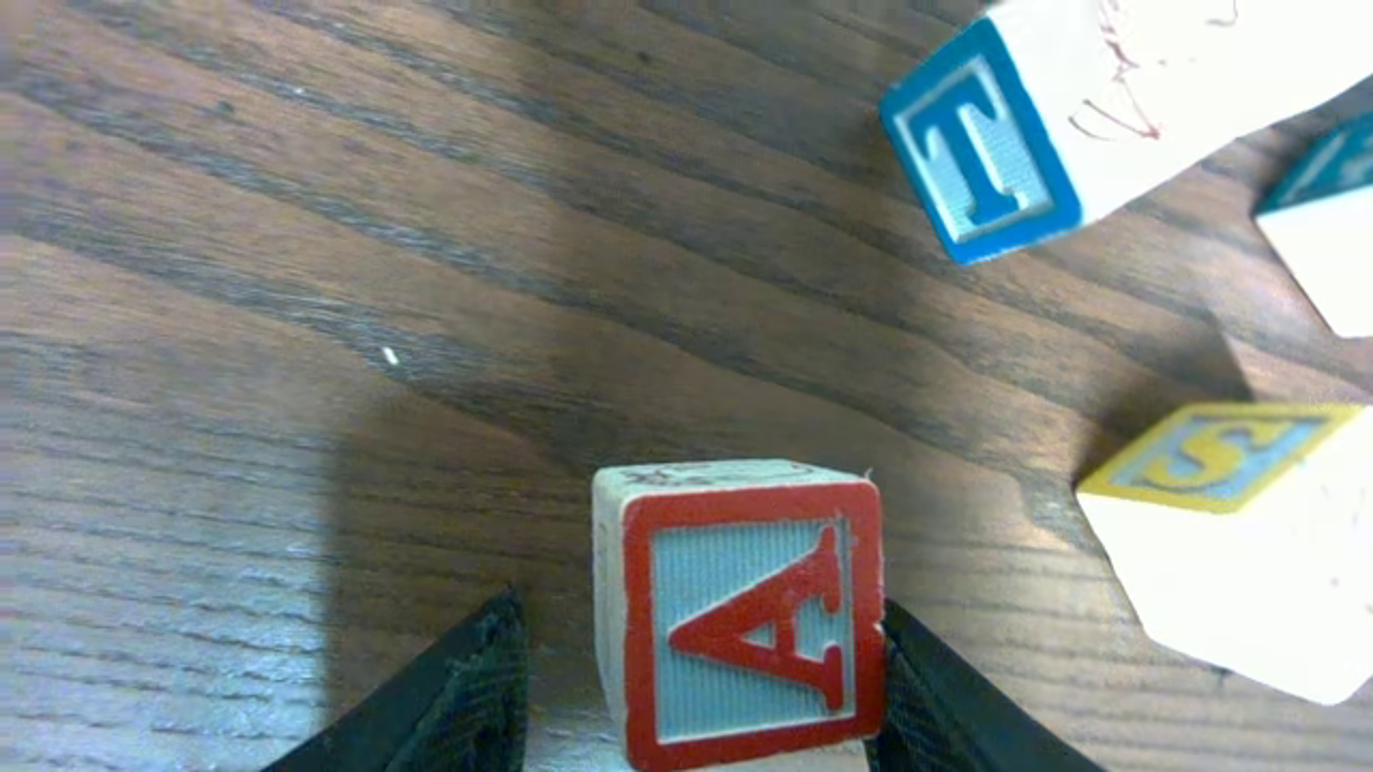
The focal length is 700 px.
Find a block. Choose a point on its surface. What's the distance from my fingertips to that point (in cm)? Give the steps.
Where the fingertips would meet: at (684, 633), depth ≈ 9.5 cm
Block: at (1228, 505), depth ≈ 9.5 cm
Ahead = object depth - fingertip depth = 9.5 - 9.5 = 0.0 cm
Right of the fingertips ≈ 7.5 cm
Down from the fingertips ≈ -1.7 cm
Distance = sqrt(ahead^2 + right^2 + down^2) = sqrt(0.0^2 + 7.5^2 + (-1.7)^2) = 7.7 cm
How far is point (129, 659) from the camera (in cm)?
8.7
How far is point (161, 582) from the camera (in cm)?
8.8
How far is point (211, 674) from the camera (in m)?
0.089
